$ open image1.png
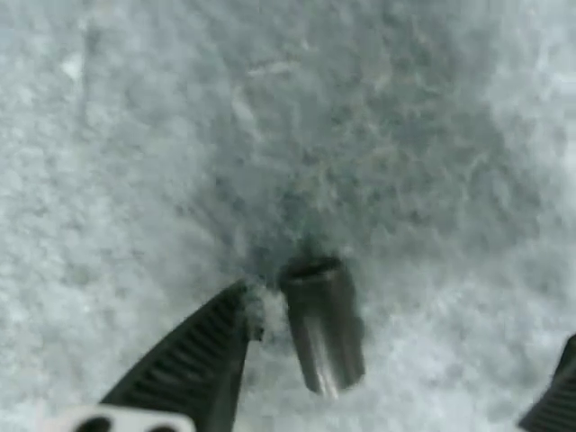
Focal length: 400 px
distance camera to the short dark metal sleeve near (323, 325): 11.9 centimeters
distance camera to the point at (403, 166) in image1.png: 11.9 centimeters
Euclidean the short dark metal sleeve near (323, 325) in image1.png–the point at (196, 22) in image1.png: 9.0 centimeters
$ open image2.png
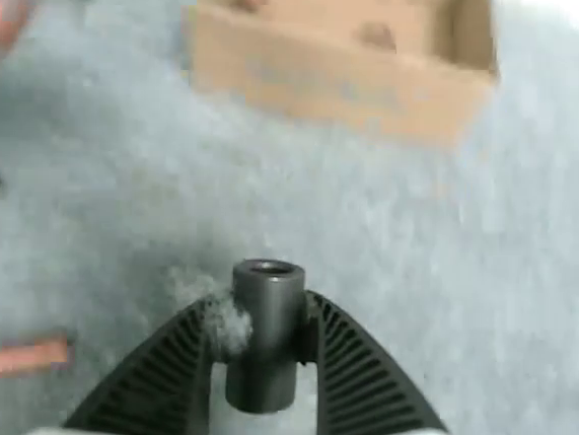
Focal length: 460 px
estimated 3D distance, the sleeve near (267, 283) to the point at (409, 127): 16.3 centimeters
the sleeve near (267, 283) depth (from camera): 10.9 centimeters
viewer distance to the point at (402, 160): 24.5 centimeters
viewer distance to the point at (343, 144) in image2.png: 24.6 centimeters
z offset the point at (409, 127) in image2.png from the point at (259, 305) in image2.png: 13.4 centimeters
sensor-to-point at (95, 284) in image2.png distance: 18.6 centimeters
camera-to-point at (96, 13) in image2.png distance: 27.6 centimeters
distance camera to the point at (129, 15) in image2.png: 27.9 centimeters
